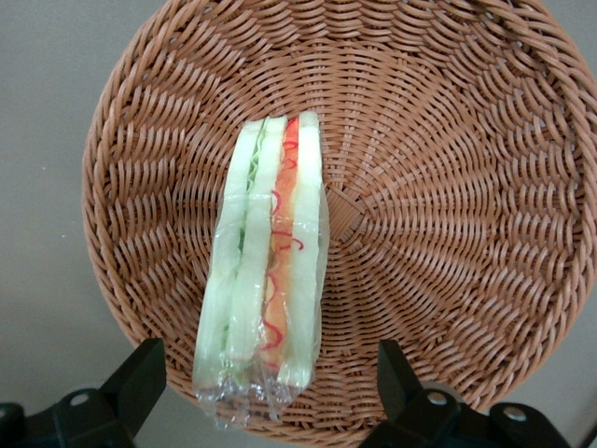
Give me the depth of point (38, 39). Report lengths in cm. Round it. About 24 centimeters
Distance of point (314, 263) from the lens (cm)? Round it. About 16 centimeters
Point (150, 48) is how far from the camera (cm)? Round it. About 18 centimeters
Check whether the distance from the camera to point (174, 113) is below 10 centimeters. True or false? False
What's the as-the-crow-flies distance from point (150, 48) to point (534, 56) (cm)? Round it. About 20 centimeters
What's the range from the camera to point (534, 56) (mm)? About 181 millimeters
